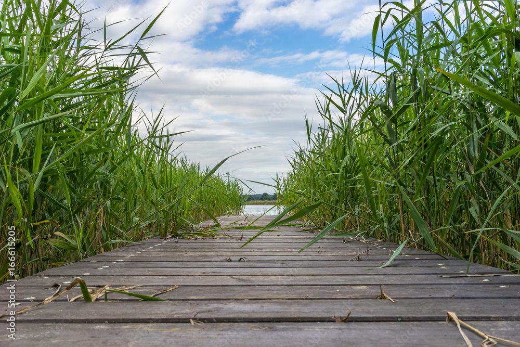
I'm curious how long the weathered wooden plank near (281, 272) is. A rough figure will do.
Answer:
1.28 m.
Checking: how far is the weathered wooden plank near (281, 272) from my camera right now? A rough figure will do.
Answer:
1.20 m.
